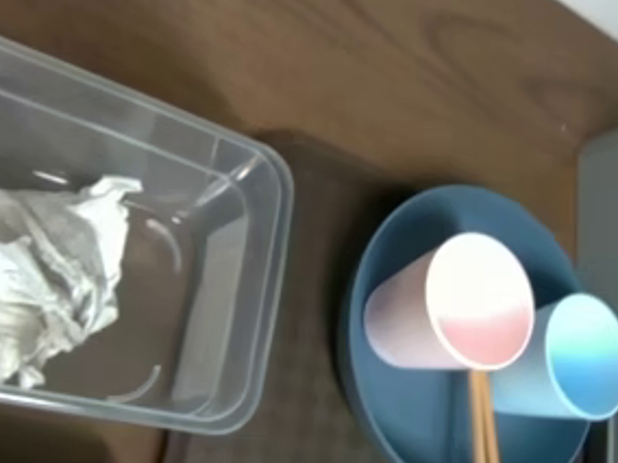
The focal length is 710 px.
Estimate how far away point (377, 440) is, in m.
0.388
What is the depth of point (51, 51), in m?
0.376
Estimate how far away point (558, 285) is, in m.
0.501
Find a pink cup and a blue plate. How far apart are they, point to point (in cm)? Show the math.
Pink cup: pixel (451, 311), depth ~ 39.3 cm
Blue plate: pixel (408, 401), depth ~ 45.5 cm
Gap across the image ~ 6.2 cm
Depth gap = 45.5 - 39.3 = 6.2 cm
Total distance = sqrt(gap across the image**2 + depth gap**2) = sqrt(6.2**2 + 6.2**2) = 8.8 cm
